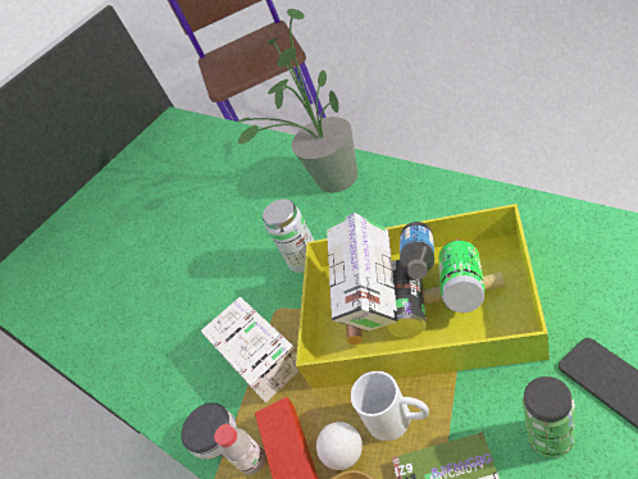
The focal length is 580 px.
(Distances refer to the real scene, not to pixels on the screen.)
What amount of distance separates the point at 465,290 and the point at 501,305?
98 millimetres

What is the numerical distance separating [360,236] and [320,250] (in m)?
0.182

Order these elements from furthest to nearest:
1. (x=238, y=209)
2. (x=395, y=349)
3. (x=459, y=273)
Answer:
(x=238, y=209)
(x=395, y=349)
(x=459, y=273)

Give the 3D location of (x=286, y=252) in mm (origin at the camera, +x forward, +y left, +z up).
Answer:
(1101, 61, -25)

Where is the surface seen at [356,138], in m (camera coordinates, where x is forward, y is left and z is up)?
(2.703, -0.175, 0.466)

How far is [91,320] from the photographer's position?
1.253 m

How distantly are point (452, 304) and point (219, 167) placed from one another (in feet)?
2.561

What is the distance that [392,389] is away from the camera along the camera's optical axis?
874mm

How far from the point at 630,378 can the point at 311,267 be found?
547 millimetres

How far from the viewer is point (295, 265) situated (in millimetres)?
1126

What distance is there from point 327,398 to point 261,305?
25.6cm

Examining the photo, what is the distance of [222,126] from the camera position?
1.595 metres

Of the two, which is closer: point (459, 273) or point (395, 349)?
point (459, 273)

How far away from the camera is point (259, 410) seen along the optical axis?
931 millimetres

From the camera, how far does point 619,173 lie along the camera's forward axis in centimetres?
207.8

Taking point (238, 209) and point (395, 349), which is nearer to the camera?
point (395, 349)

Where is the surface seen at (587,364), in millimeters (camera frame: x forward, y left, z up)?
(834, -391, -182)

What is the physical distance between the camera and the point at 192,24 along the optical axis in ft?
8.551

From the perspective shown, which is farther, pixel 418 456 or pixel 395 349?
pixel 395 349

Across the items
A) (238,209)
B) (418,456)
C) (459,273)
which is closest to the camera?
(418,456)

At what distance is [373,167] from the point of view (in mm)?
1285

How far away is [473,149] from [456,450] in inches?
70.61

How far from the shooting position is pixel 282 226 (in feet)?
3.440
